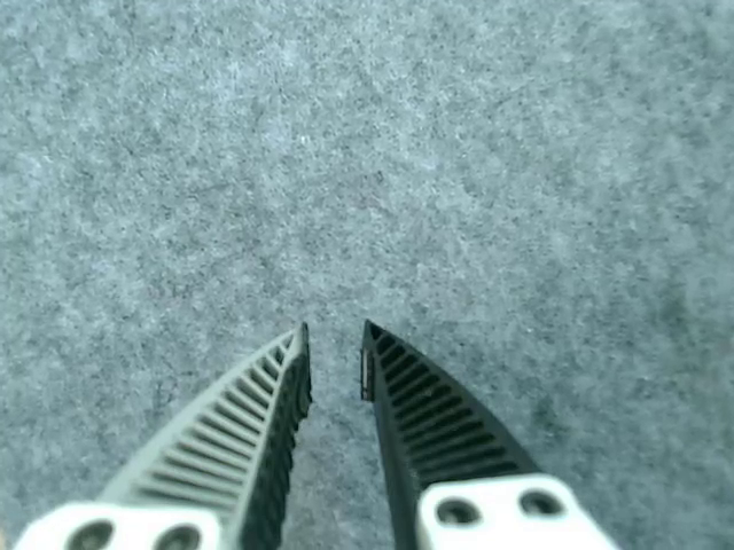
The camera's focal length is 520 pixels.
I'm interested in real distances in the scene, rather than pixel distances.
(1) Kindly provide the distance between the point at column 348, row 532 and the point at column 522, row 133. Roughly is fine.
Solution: about 11 centimeters
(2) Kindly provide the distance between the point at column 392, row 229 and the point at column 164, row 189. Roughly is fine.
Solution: about 6 centimeters
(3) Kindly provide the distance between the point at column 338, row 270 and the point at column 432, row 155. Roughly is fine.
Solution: about 4 centimeters
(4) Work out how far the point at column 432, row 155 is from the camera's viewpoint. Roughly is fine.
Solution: about 13 centimeters
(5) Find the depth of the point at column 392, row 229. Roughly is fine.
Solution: about 13 centimeters
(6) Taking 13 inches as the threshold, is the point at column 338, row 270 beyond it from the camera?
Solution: no
